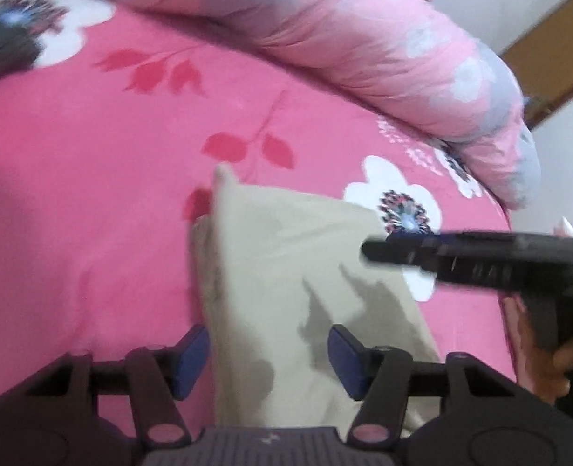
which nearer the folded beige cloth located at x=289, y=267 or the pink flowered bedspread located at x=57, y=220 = pink flowered bedspread
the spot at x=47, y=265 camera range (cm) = 19.5
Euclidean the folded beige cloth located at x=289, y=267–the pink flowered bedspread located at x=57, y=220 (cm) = 18.7
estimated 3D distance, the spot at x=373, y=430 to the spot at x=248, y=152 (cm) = 32.8
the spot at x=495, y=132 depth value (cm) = 64.4
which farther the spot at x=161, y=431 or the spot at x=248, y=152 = spot at x=248, y=152
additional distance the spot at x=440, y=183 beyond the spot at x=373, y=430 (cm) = 56.1
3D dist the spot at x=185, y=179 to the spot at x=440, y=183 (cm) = 50.4
